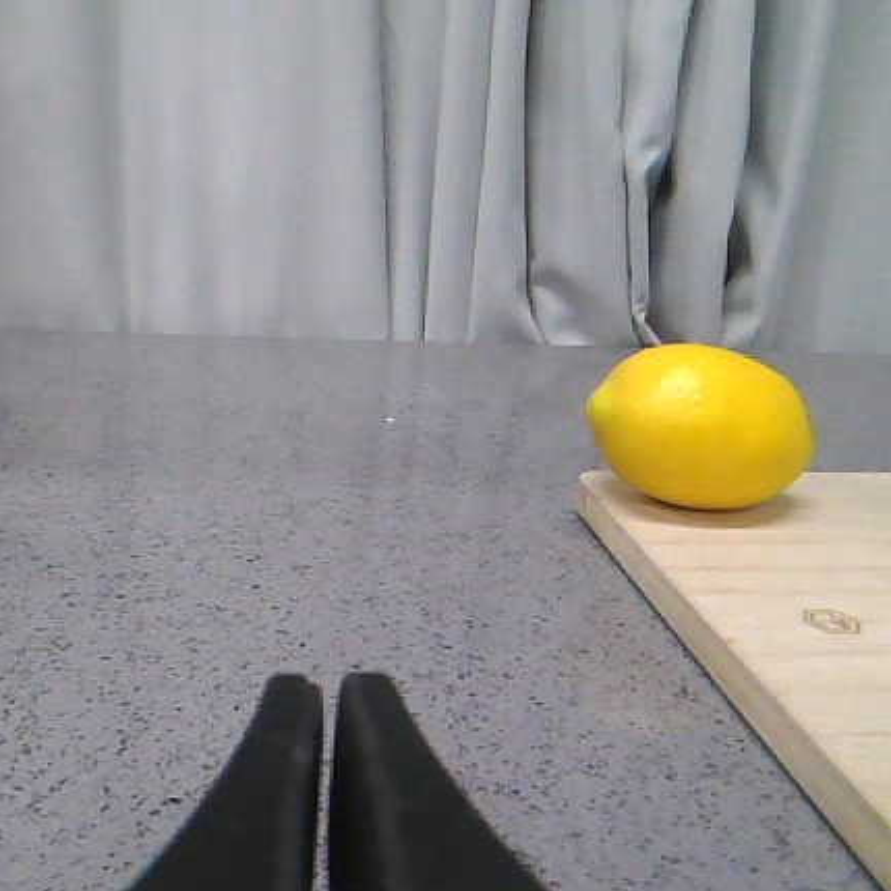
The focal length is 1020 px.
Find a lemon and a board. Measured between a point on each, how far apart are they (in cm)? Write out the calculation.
Lemon: at (695, 423), depth ~ 38.0 cm
Board: at (823, 599), depth ~ 34.6 cm
Offset across the image ~ 6.8 cm
Depth offset = 38.0 - 34.6 = 3.4 cm
Total distance = sqrt(offset across the image**2 + depth offset**2) = sqrt(6.8**2 + 3.4**2) = 7.6 cm
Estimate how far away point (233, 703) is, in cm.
30.6
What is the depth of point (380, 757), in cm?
9.1
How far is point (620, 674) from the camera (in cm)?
33.0
